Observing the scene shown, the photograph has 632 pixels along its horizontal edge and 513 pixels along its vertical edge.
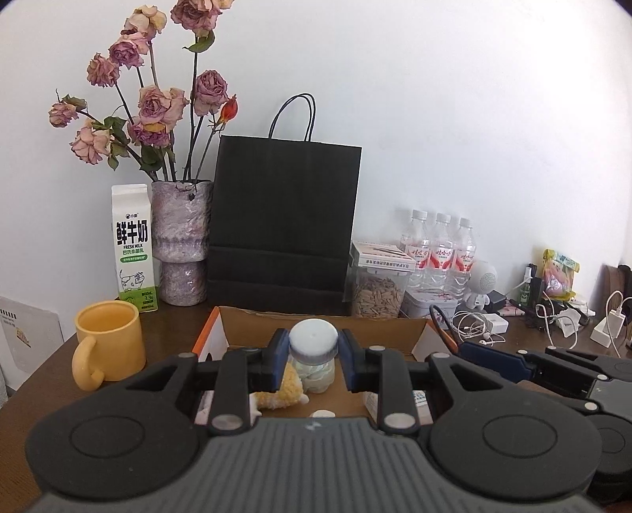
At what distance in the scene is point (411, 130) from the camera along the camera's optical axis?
584mm

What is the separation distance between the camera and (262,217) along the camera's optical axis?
0.507 metres

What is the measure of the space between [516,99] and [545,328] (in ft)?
2.011

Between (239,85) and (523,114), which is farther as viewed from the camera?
(523,114)

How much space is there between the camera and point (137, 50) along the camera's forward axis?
0.930 feet

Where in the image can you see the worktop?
(47, 379)

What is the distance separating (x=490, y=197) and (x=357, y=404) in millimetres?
598

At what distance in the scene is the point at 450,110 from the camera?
1.885 feet

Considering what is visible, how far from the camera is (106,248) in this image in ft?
1.959

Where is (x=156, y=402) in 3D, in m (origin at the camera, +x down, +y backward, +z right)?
(0.035, -0.061, -0.040)

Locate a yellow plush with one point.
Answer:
(281, 391)

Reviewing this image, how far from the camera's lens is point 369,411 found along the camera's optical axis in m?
0.314

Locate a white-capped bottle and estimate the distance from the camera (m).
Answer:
(314,347), 0.135 m

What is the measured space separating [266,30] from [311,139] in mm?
291

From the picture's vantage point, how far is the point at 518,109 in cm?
57.7

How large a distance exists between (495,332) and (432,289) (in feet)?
0.580

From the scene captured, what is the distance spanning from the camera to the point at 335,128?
1.885ft

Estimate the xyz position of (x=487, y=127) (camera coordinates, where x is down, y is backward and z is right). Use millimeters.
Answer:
(-341, -588, 432)

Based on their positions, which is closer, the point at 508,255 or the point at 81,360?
the point at 81,360

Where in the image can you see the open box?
(382, 331)

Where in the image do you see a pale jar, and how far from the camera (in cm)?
[316,377], 33.4 cm

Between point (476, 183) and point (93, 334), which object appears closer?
point (93, 334)
